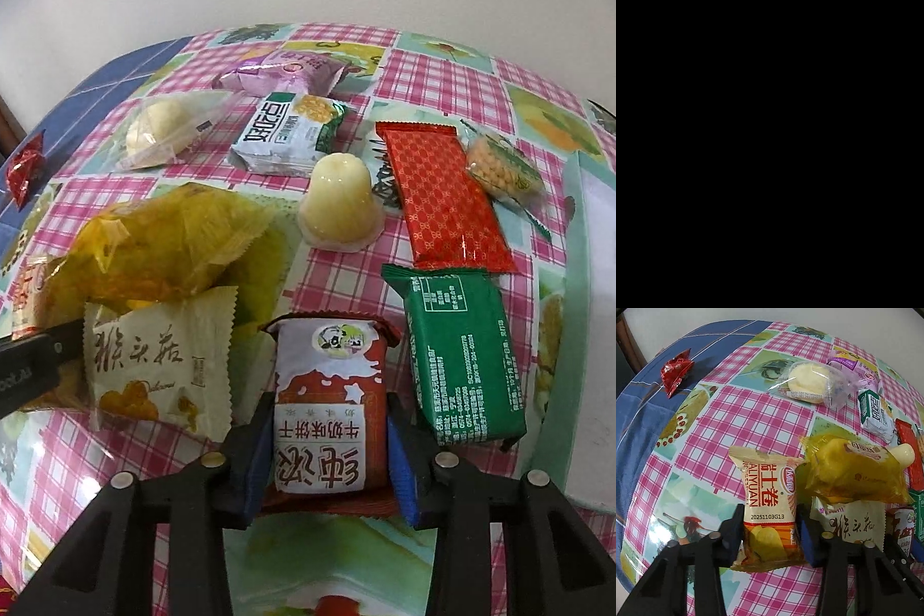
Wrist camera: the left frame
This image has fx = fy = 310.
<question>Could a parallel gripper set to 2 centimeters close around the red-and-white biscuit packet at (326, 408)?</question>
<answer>No</answer>
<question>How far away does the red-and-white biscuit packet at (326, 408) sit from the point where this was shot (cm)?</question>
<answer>Depth: 10.1 centimeters.</answer>
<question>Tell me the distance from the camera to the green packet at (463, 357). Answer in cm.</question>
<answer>I'd estimate 10.8 centimeters.</answer>
